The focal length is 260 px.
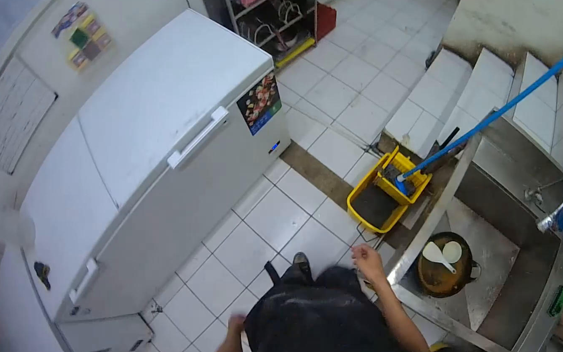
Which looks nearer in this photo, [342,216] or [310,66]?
[342,216]

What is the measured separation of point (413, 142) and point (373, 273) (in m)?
1.005

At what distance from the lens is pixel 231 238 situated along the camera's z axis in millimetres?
1556

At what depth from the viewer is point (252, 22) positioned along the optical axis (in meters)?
1.401

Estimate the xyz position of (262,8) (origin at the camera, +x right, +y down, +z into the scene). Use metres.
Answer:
(-0.153, -1.025, 1.368)

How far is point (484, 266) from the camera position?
85.8 centimetres

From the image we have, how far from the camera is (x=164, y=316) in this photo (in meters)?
1.495

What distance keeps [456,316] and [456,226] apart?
16.70 inches

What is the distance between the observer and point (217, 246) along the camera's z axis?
1.549 meters

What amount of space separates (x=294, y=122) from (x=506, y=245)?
4.849 ft

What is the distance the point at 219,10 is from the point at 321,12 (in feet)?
2.836

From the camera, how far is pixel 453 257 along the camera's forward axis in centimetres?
84.6

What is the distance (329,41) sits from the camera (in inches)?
72.97

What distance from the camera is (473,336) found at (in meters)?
0.554

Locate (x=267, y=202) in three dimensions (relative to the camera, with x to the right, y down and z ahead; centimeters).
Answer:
(-9.0, 16.5, 159.2)

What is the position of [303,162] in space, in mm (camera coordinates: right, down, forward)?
(138, -86, 1640)

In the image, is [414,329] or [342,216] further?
[342,216]

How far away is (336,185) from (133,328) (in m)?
1.849

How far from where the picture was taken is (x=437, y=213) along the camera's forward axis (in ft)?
2.238

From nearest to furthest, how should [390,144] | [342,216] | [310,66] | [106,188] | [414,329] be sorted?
[414,329] → [106,188] → [390,144] → [342,216] → [310,66]

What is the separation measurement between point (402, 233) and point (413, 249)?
0.681m

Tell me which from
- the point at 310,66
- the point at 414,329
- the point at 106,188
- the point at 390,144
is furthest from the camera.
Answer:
the point at 310,66

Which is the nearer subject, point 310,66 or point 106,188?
point 106,188
